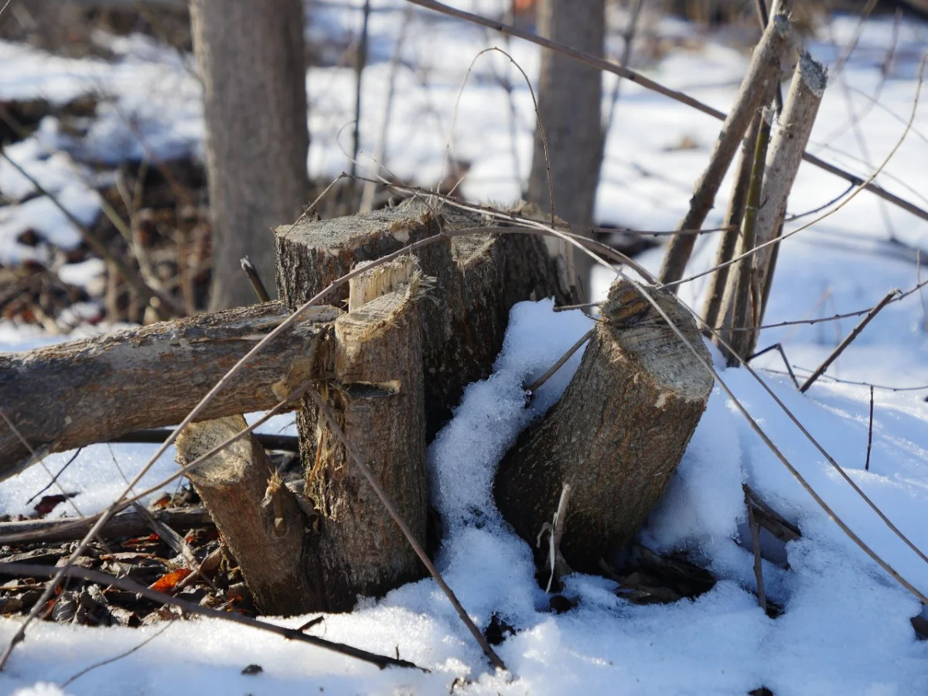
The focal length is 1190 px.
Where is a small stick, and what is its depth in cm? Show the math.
Pixel: (404, 529)
Edge pixels: (309, 390), (501, 668)
Size in pixels = sqrt((501 - 309)**2 + (668 - 390)**2) = 338 px
True size ~ 27.0 cm
Depth = focal length * true size / size in pixels = 1190 * 27.0 / 338 = 95.1 cm
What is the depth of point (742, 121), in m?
1.271
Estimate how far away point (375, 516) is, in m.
1.050
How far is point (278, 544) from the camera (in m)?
1.060
